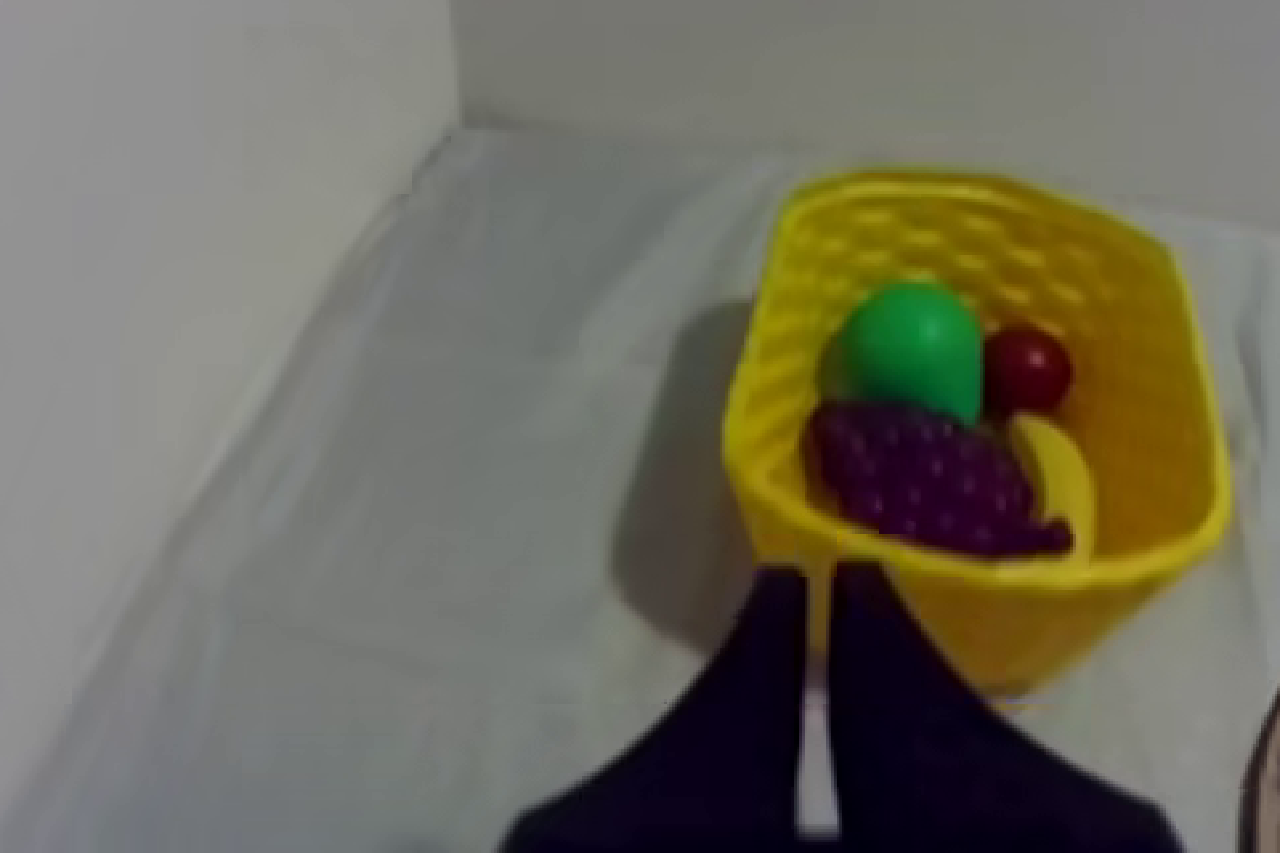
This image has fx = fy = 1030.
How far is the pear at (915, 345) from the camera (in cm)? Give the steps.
True size ≈ 6.7 cm
Edge pixels: (843, 329), (980, 360)
Apparent size = √((980 - 843)² + (360 - 329)²) = 140 px
Depth = focal length × true size / apparent size = 1030 × 6.7 / 140 = 49.3 cm
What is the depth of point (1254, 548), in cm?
46.2
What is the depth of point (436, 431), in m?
0.522
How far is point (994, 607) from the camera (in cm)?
35.5
